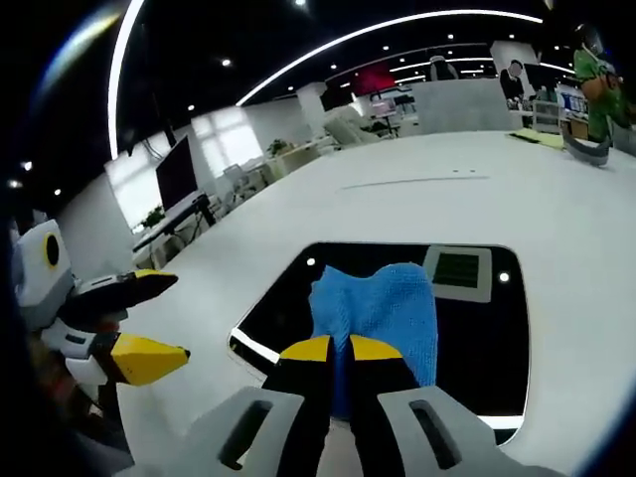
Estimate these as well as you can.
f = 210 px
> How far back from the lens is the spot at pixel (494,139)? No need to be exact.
about 0.44 metres
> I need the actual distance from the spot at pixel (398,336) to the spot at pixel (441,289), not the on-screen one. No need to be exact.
about 0.06 metres
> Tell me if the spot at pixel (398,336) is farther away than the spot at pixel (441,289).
no
